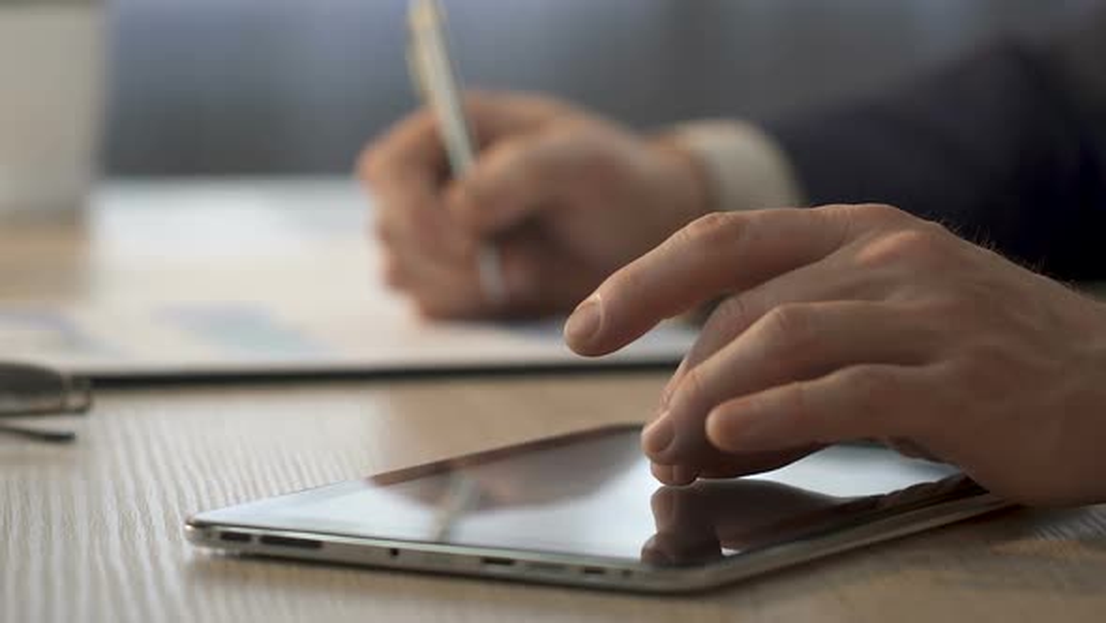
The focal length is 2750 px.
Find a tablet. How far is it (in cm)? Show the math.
Position in the image: (602, 516)
Endpoints: (186, 528), (1001, 505)
Size in pixels = sqrt((1001 - 186)**2 + (528 - 505)**2) = 815 px
Actual size ~ 24.0 cm
Distance from the camera = focal length * actual size / size in pixels = 2750 * 24.0 / 815 = 81.0 cm
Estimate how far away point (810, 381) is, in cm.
80.7
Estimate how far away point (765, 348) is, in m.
0.814
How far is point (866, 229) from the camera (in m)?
0.859
